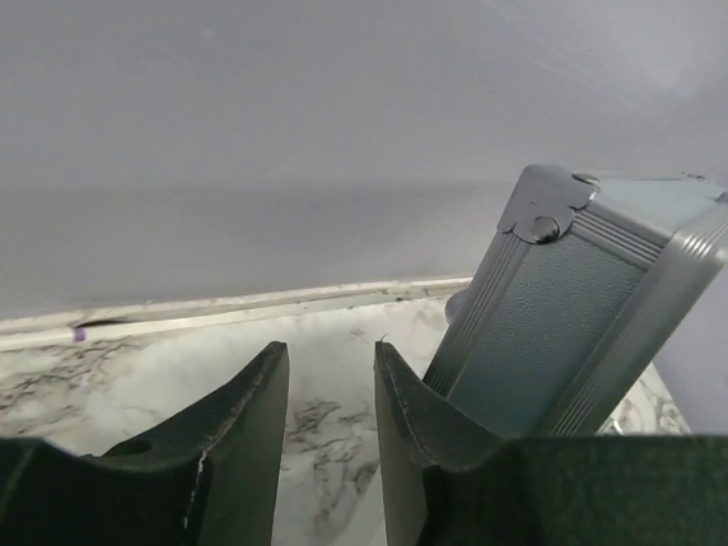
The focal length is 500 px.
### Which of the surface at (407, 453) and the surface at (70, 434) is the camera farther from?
the surface at (70, 434)

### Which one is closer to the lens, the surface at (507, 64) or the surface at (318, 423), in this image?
the surface at (507, 64)

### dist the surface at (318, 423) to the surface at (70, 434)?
15.0 centimetres

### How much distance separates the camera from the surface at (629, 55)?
24.3 centimetres

